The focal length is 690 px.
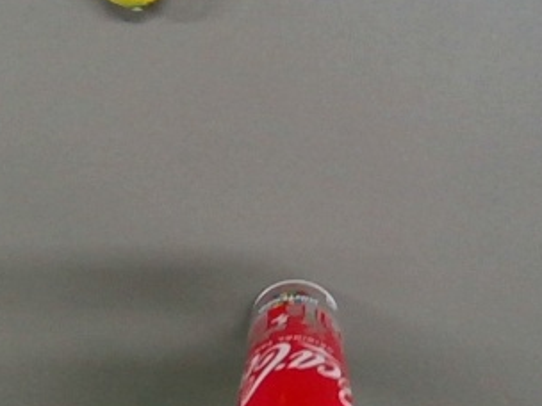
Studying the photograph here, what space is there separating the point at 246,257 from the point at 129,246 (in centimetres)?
6.7

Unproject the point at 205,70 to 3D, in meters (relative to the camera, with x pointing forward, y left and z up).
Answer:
(0.366, 0.035, 0.071)

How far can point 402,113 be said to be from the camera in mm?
371

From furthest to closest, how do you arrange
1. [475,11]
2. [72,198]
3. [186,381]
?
[186,381] > [72,198] > [475,11]

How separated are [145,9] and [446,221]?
200 millimetres

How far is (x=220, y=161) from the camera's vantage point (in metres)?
0.38

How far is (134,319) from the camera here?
0.40 m

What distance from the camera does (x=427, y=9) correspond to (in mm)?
358

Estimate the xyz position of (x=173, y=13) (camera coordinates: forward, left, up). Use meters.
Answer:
(0.359, 0.051, 0.099)

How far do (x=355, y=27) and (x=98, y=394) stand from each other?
26.0 centimetres

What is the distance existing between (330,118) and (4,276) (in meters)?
0.21

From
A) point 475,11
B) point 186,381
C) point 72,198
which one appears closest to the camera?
point 475,11

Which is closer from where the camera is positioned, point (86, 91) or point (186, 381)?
point (86, 91)

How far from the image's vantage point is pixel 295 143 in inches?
14.77

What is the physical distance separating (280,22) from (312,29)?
0.02 meters

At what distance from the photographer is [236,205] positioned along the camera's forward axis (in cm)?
38.3

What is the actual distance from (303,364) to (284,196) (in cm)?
12.3

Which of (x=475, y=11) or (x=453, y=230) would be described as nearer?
(x=475, y=11)

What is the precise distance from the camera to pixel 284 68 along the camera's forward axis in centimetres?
36.5

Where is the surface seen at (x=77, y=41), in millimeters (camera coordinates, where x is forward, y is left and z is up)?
(362, 103, 86)

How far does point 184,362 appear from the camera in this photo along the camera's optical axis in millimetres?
406

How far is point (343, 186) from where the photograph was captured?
0.38 metres

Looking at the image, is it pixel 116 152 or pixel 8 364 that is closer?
pixel 116 152
